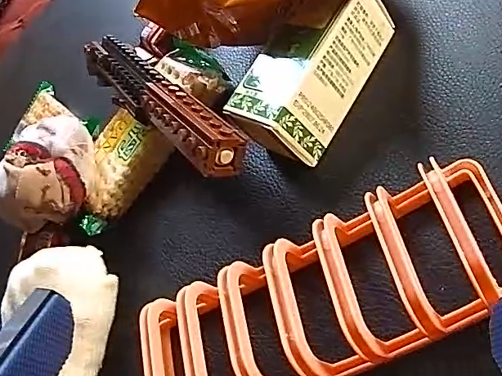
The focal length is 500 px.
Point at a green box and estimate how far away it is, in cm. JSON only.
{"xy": [323, 78], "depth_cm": 18.7}
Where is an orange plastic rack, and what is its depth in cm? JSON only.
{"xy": [338, 291], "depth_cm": 14.7}
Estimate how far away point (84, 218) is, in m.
0.236
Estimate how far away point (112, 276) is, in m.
0.217
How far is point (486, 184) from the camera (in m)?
0.151
